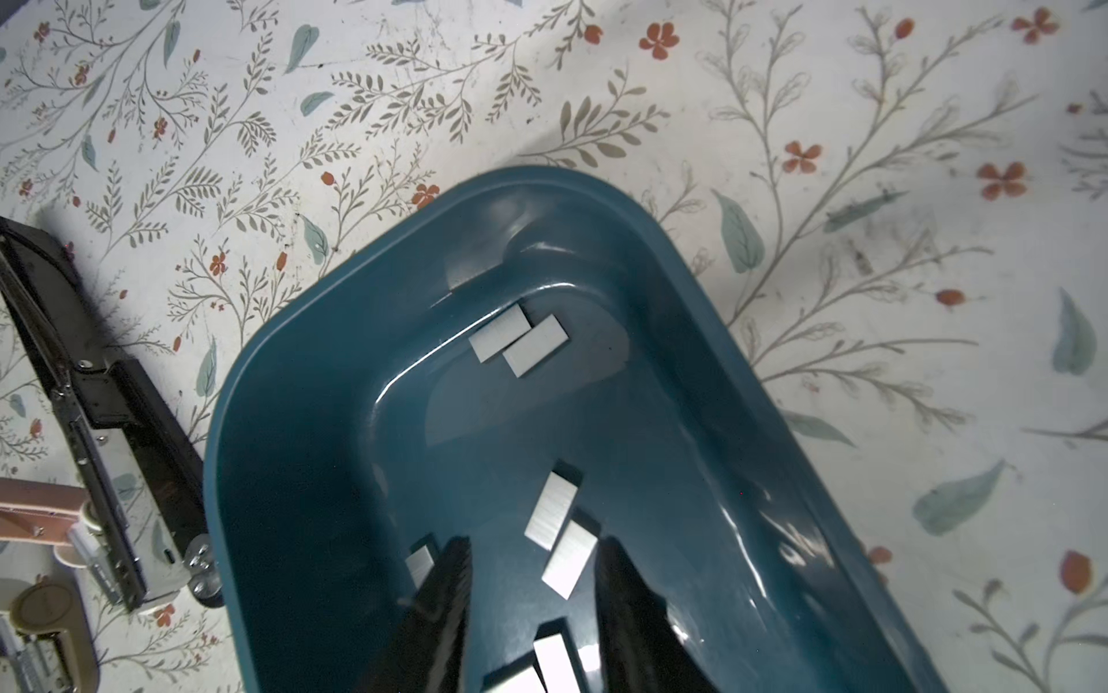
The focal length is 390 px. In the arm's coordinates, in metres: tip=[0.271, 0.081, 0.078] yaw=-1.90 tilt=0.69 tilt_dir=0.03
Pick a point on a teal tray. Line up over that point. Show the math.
Teal tray: at (270, 419)
Where the gripper would land: (573, 502)
Gap right in the picture ≈ -0.104 m
Gap up in the picture ≈ 0.031 m
Picture right, in the arm's axes = (cos(yaw), sin(yaw)) = (cos(-1.90), sin(-1.90)) = (-0.323, -0.946)
Picture up, in the arm's axes = (-sin(yaw), cos(yaw)) = (0.946, -0.323)
Move = gap right × picture right + gap up × picture up = -0.104 × (-0.323, -0.946) + 0.031 × (0.946, -0.323) = (0.063, 0.088) m
Target = tip + move = (0.271, 0.081) + (0.063, 0.088) = (0.334, 0.169) m
Distance to move = √(0.063² + 0.088²) = 0.108 m
Lined up before moving (within 0.02 m)? 0.108 ≥ 0.02, so no
